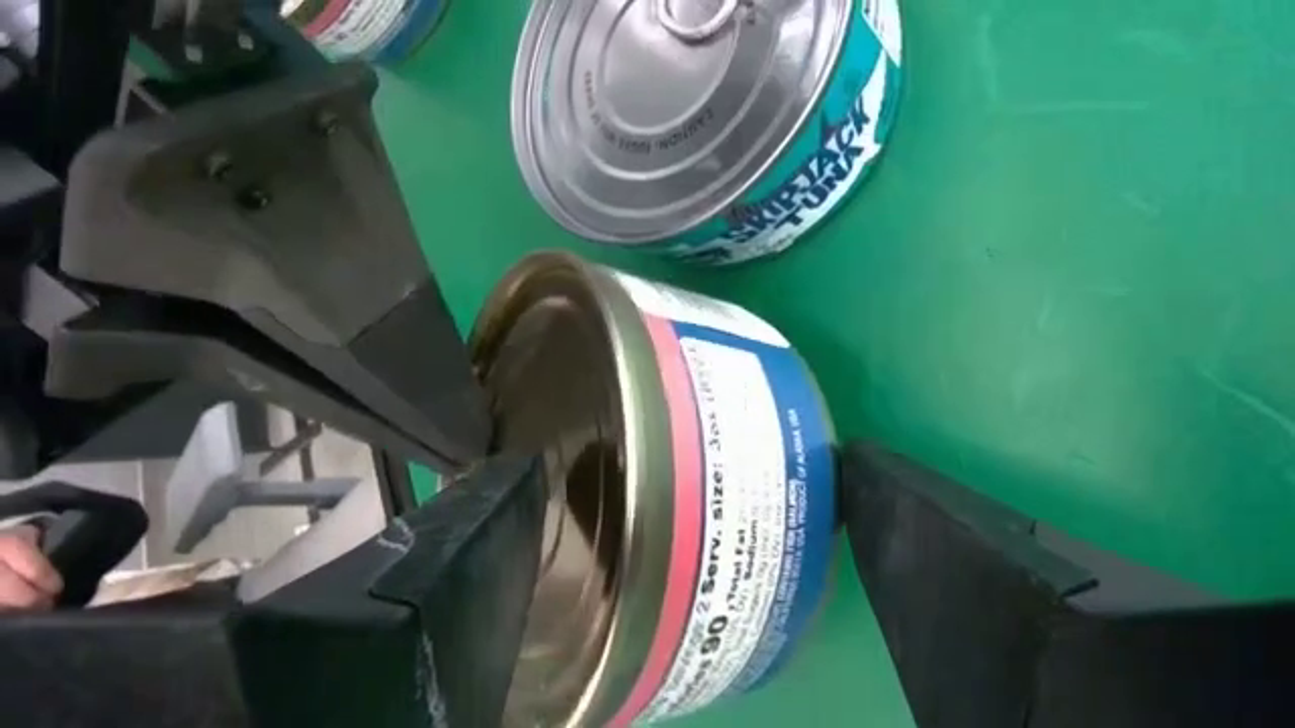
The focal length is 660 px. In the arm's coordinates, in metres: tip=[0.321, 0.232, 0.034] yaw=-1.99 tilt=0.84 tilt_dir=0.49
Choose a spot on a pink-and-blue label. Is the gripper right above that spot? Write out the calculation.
Pink-and-blue label: at (688, 486)
Spot straight below the gripper: (706, 471)
Error right in the image ~ 0.004 m
Error up in the image ~ -0.002 m
Image right, in the arm's axes = (cos(yaw), sin(yaw)) = (cos(-1.99), sin(-1.99)) = (-0.407, -0.913)
Image up, in the arm's axes = (-sin(yaw), cos(yaw)) = (0.913, -0.407)
Move = error right * image right + error up * image up = 0.004 * (-0.407, -0.913) + (-0.002) * (0.913, -0.407) = (-0.003, -0.003) m
Target = tip + move = (0.321, 0.232) + (-0.003, -0.003) = (0.318, 0.229) m
Length of the move = sqrt((-0.003)**2 + (-0.003)**2) = 0.004 m
Lined up (within 0.02 m)? 0.004 < 0.02, so yes
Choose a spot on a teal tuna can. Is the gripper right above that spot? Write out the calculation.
Teal tuna can: at (707, 122)
Spot straight below the gripper: (706, 471)
Error right in the image ~ -0.003 m
Error up in the image ~ 0.064 m
Image right, in the arm's axes = (cos(yaw), sin(yaw)) = (cos(-1.99), sin(-1.99)) = (-0.407, -0.913)
Image up, in the arm's axes = (-sin(yaw), cos(yaw)) = (0.913, -0.407)
Move = error right * image right + error up * image up = -0.003 * (-0.407, -0.913) + 0.064 * (0.913, -0.407) = (0.060, -0.023) m
Target = tip + move = (0.321, 0.232) + (0.060, -0.023) = (0.381, 0.209) m
Length of the move = sqrt(0.060**2 + (-0.023)**2) = 0.064 m
Lined up (within 0.02 m)? 0.064 >= 0.02, so no
